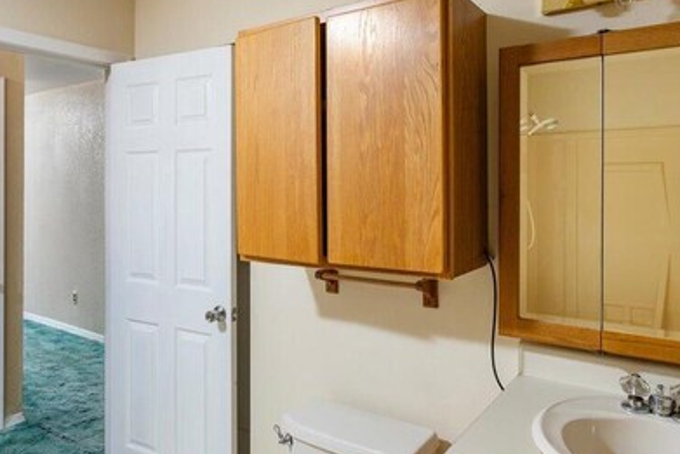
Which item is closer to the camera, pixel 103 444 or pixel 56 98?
pixel 103 444

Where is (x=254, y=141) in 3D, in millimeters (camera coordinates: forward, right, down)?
(1631, -279, -284)

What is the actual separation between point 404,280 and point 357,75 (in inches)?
27.9

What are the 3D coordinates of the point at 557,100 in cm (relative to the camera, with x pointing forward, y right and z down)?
(138, 61, -36)

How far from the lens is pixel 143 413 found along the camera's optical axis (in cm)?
236

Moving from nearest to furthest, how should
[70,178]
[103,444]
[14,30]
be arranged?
[14,30] < [103,444] < [70,178]

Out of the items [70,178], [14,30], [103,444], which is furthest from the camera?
[70,178]

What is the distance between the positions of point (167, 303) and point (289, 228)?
94 centimetres

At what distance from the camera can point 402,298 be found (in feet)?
5.69

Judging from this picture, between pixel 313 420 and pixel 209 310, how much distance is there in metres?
0.67

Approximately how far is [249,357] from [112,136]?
121 centimetres

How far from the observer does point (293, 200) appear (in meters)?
1.56

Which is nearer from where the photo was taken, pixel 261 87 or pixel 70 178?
pixel 261 87

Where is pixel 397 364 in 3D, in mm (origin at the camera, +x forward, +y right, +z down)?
(1759, 196, 458)

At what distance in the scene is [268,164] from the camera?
1604 millimetres

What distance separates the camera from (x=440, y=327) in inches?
65.4

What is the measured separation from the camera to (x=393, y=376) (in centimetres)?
177

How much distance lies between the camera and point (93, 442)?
2908 mm

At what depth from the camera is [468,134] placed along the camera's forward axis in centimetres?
139

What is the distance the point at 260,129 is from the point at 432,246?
686 mm

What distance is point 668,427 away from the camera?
3.92ft

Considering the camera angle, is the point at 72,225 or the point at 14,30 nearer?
the point at 14,30

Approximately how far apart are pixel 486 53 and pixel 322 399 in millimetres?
1349
